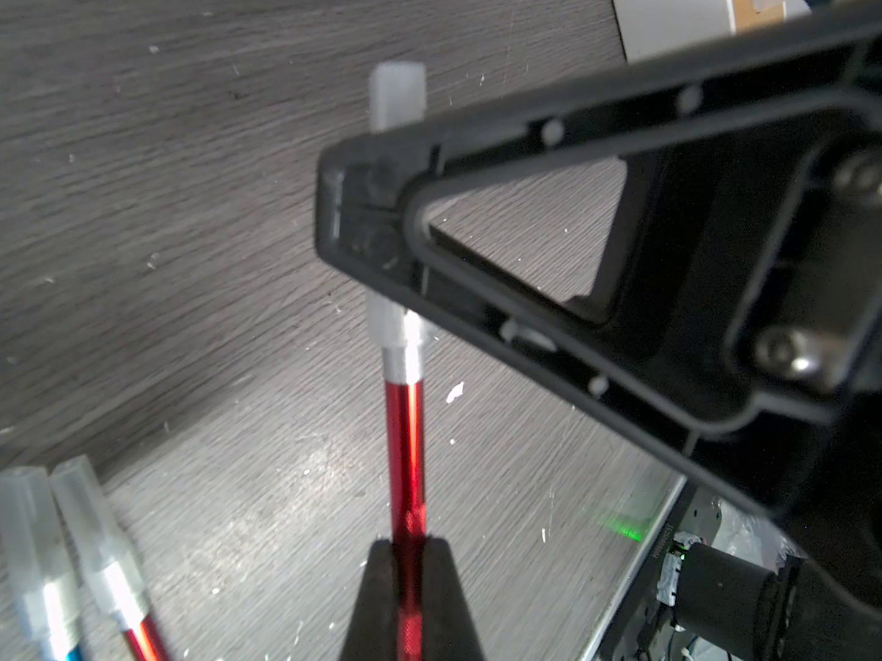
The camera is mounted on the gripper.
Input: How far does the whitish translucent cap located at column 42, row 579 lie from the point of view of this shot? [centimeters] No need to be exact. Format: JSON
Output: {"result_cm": 10}
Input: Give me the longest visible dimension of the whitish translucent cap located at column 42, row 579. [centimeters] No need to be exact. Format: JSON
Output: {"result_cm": 5}
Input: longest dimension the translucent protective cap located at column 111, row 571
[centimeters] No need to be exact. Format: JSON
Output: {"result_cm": 5}
